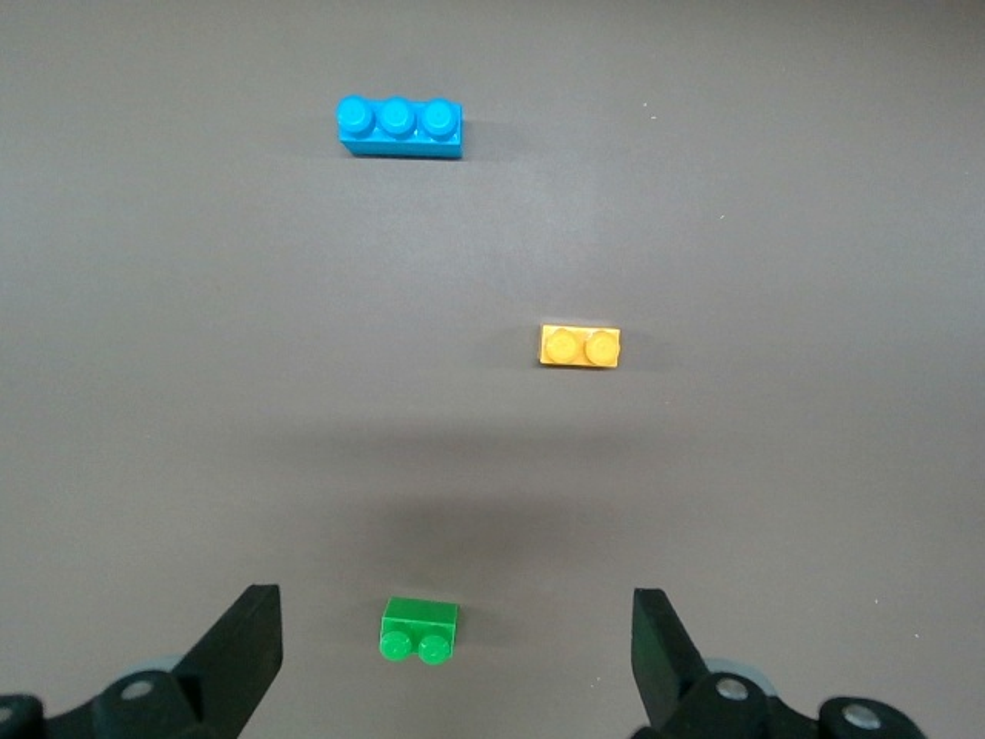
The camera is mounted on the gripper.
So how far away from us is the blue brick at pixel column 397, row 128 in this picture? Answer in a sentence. The blue brick at pixel column 397, row 128 sits about 45.1 cm away.
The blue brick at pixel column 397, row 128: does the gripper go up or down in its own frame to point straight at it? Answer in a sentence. In the gripper's frame, the vertical direction toward the blue brick at pixel column 397, row 128 is up.
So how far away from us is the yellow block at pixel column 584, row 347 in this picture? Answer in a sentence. The yellow block at pixel column 584, row 347 sits about 47.5 cm away.
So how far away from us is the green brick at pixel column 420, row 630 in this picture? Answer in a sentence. The green brick at pixel column 420, row 630 sits about 50.0 cm away.
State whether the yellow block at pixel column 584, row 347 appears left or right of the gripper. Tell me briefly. Should be right.
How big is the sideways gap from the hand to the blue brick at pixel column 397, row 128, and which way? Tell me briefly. Looks like 6.6 cm left.
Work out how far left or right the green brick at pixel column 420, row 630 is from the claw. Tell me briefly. Close to 5.5 cm left.
